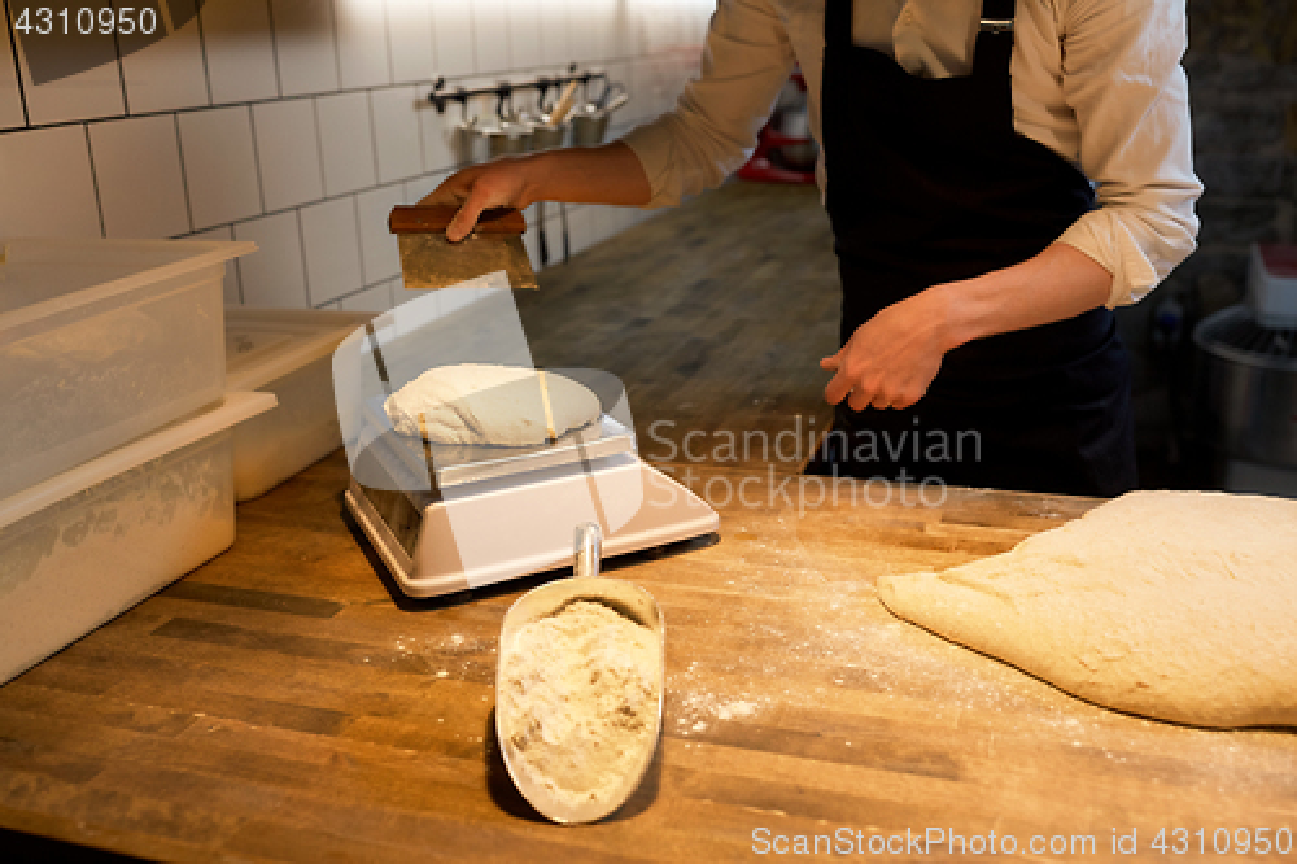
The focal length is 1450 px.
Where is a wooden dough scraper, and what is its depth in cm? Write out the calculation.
Location: (463, 255)
Edge pixels: (398, 240), (525, 255)
Size in the image = √((525 - 398)² + (255 - 240)²) = 128 px
Real size ≈ 12.4 cm
Distance = focal length · real size / size in the image = 1450 · 12.4 / 128 = 140.5 cm
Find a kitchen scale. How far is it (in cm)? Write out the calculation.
Location: (491, 483)
Edge pixels: (341, 416), (709, 533)
Size in the image = √((709 - 341)² + (533 - 416)²) = 386 px
Real size ≈ 34.2 cm
Distance = focal length · real size / size in the image = 1450 · 34.2 / 386 = 128.5 cm
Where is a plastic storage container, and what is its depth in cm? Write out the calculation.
Location: (294, 382)
Edge pixels: (265, 491), (297, 310)
Size in the image = √((297 - 265)² + (491 - 310)²) = 184 px
Real size ≈ 19.1 cm
Distance = focal length · real size / size in the image = 1450 · 19.1 / 184 = 150.5 cm
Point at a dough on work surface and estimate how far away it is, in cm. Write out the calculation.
Location: (488, 406)
Edge pixels: (385, 406), (597, 406)
Size in the image = 597 - 385 = 212 px
Real size ≈ 19.0 cm
Distance = focal length · real size / size in the image = 1450 · 19.0 / 212 = 130.0 cm
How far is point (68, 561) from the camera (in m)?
1.187
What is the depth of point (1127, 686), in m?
1.097
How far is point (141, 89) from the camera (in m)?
1.546
